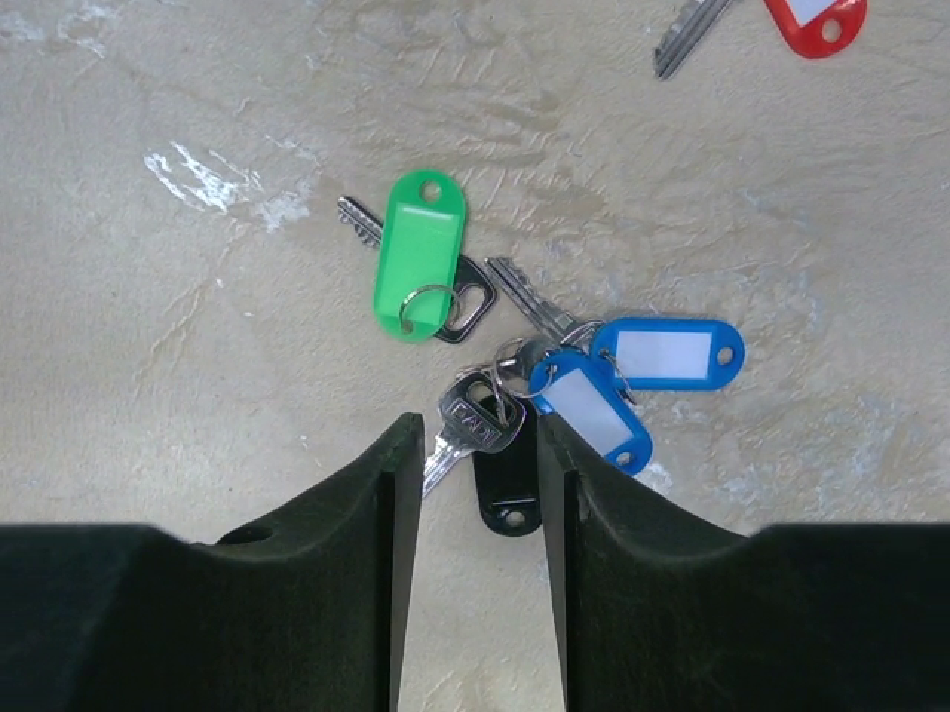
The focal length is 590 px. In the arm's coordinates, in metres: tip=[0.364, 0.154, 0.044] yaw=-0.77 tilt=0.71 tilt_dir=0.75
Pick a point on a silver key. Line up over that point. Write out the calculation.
Silver key: pixel (469, 430)
Where the gripper would land: (477, 398)
Offset right in the image ≈ -0.003 m
Offset up in the image ≈ -0.010 m
Image right, in the arm's axes = (cos(yaw), sin(yaw)) = (cos(-0.77), sin(-0.77)) = (0.718, -0.696)
Image up, in the arm's axes = (-sin(yaw), cos(yaw)) = (0.696, 0.718)
Move = offset right · image right + offset up · image up = -0.003 · (0.718, -0.696) + (-0.010) · (0.696, 0.718) = (-0.009, -0.005) m
New position = tip + move = (0.364, 0.154) + (-0.009, -0.005) = (0.355, 0.149) m
Length of the move = √((-0.009)² + (-0.005)²) = 0.010 m
Lined up before moving (within 0.02 m)? 0.010 < 0.02, so yes
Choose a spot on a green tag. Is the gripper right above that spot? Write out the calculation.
Green tag: pixel (423, 223)
Where the gripper would land: (477, 398)
Offset right in the image ≈ -0.015 m
Offset up in the image ≈ 0.052 m
Image right, in the arm's axes = (cos(yaw), sin(yaw)) = (cos(-0.77), sin(-0.77)) = (0.718, -0.696)
Image up, in the arm's axes = (-sin(yaw), cos(yaw)) = (0.696, 0.718)
Move = offset right · image right + offset up · image up = -0.015 · (0.718, -0.696) + 0.052 · (0.696, 0.718) = (0.025, 0.048) m
New position = tip + move = (0.364, 0.154) + (0.025, 0.048) = (0.389, 0.202) m
Length of the move = √(0.025² + 0.048²) = 0.054 m
Lined up (within 0.02 m)? 0.054 ≥ 0.02, so no
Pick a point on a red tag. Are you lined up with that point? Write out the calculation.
Red tag: pixel (820, 28)
Where the gripper would land: (477, 398)
Offset right in the image ≈ 0.096 m
Offset up in the image ≈ 0.105 m
Image right, in the arm's axes = (cos(yaw), sin(yaw)) = (cos(-0.77), sin(-0.77)) = (0.718, -0.696)
Image up, in the arm's axes = (-sin(yaw), cos(yaw)) = (0.696, 0.718)
Move = offset right · image right + offset up · image up = 0.096 · (0.718, -0.696) + 0.105 · (0.696, 0.718) = (0.142, 0.009) m
New position = tip + move = (0.364, 0.154) + (0.142, 0.009) = (0.506, 0.163) m
Length of the move = √(0.142² + 0.009²) = 0.142 m
Lined up (within 0.02 m)? 0.142 ≥ 0.02, so no
